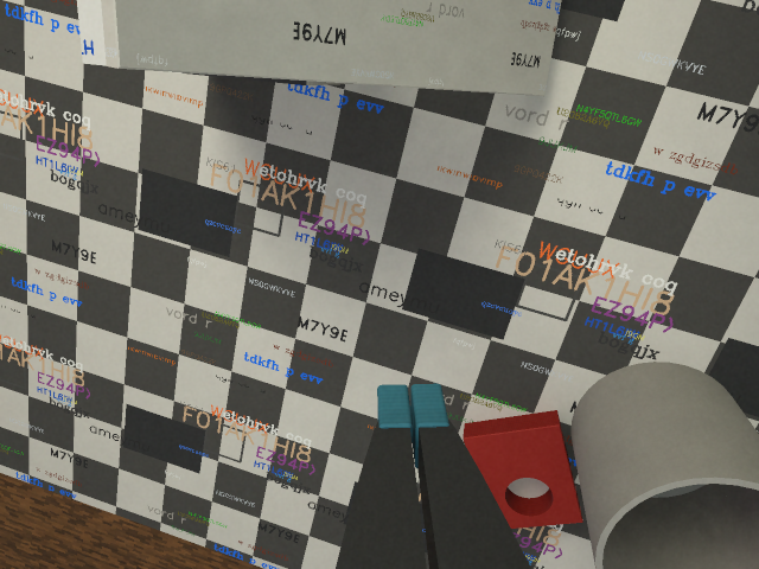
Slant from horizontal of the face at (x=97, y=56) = 0°
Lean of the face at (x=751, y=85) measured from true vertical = 90°
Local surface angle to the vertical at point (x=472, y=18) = 39°
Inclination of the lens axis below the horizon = 67°
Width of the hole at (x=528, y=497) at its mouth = 1 inch
